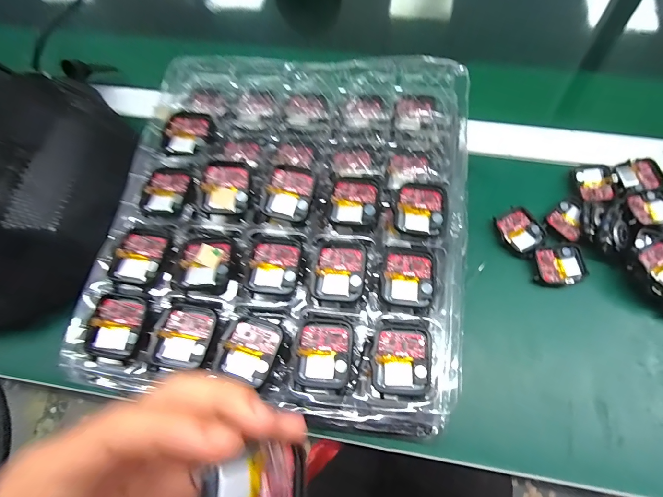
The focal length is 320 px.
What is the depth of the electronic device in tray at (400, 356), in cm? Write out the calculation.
Edge pixels: (400, 327), (400, 395)
True span: about 4.4 cm
Span in pixels = 395 - 327 = 68 px
Distance from the camera = focal length * true span / span in pixels = 320 * 4.4 / 68 = 20.7 cm
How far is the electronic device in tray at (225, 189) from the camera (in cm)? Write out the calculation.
Edge pixels: (226, 163), (226, 215)
True span: about 4.0 cm
Span in pixels = 215 - 163 = 52 px
Distance from the camera = focal length * true span / span in pixels = 320 * 4.0 / 52 = 24.6 cm
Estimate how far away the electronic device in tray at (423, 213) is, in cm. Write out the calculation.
Edge pixels: (419, 184), (419, 236)
True span: about 3.8 cm
Span in pixels = 236 - 184 = 52 px
Distance from the camera = focal length * true span / span in pixels = 320 * 3.8 / 52 = 23.4 cm
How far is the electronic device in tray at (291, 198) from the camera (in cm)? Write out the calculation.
Edge pixels: (294, 168), (283, 220)
True span: about 4.1 cm
Span in pixels = sqrt((294 - 283)^2 + (220 - 168)^2) = 53 px
Distance from the camera = focal length * true span / span in pixels = 320 * 4.1 / 53 = 24.8 cm
